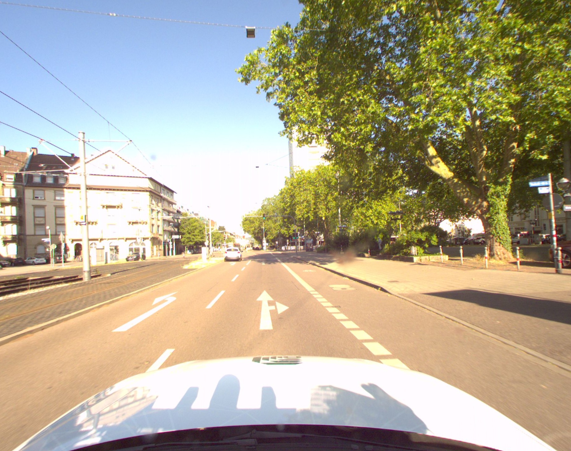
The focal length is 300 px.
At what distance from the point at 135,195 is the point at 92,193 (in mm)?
8381

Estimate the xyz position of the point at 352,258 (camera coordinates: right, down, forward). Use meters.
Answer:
(6.25, 3.09, 28.45)

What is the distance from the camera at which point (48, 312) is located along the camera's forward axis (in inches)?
283

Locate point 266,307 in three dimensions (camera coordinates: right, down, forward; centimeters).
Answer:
(-50, 213, 773)

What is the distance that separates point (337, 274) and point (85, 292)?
11504 mm

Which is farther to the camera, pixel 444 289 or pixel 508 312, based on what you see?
pixel 444 289

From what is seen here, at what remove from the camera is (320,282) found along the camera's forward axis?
1312 centimetres

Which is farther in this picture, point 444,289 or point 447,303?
point 444,289

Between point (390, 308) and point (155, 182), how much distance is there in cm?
7540

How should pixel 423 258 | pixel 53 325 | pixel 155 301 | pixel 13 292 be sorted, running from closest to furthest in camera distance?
pixel 53 325
pixel 155 301
pixel 13 292
pixel 423 258

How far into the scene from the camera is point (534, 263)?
14367 millimetres

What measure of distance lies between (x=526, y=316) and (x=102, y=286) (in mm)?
13878

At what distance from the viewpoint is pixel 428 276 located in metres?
12.3

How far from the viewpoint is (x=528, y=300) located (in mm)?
7067

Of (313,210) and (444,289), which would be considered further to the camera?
(313,210)

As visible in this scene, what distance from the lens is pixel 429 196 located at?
80.0ft

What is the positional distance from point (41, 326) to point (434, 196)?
25.2 meters

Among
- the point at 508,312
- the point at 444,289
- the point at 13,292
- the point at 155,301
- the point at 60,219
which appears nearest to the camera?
the point at 508,312

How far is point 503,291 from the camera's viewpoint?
332 inches

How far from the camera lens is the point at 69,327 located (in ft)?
19.1

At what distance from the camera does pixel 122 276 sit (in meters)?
17.0

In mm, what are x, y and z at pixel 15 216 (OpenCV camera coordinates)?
(-52847, -1754, 56436)

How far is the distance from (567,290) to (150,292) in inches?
496
